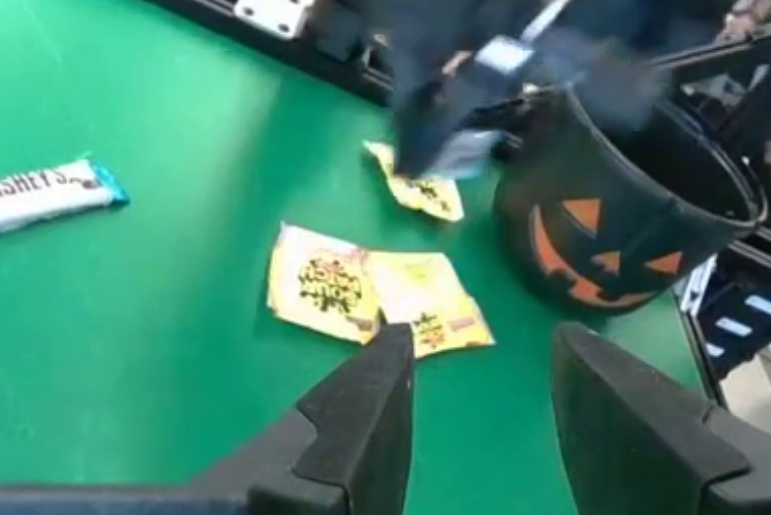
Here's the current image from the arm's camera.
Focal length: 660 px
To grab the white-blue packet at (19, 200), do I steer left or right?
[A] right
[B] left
B

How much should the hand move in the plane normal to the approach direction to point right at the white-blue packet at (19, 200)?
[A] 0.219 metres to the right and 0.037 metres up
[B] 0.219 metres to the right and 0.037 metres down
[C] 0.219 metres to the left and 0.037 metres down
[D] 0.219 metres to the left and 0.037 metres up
C

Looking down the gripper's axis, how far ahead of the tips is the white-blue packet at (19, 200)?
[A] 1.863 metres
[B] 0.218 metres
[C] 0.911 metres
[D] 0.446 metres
B

